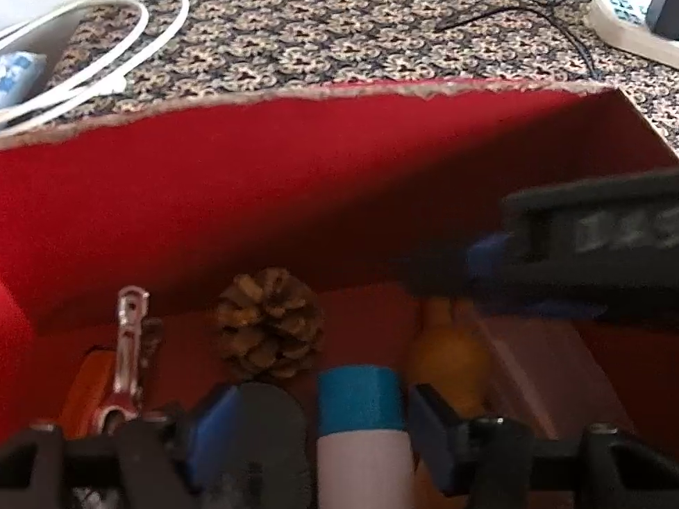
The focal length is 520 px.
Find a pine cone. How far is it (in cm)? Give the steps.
Position in the image: (269, 324)
Edges: (261, 270), (276, 384)
Apparent size = √((276 - 261)² + (384 - 270)²) = 115 px
Real size ≈ 5.1 cm
Distance = focal length × real size / apparent size = 520 × 5.1 / 115 = 23.1 cm
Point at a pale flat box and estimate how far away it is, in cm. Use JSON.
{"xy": [549, 369], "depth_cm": 22.4}
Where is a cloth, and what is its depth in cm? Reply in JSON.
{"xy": [355, 37], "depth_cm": 42.7}
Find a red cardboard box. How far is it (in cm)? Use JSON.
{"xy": [153, 217], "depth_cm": 19.3}
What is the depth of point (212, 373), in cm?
22.8
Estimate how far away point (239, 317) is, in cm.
21.3
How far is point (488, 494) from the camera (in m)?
0.072
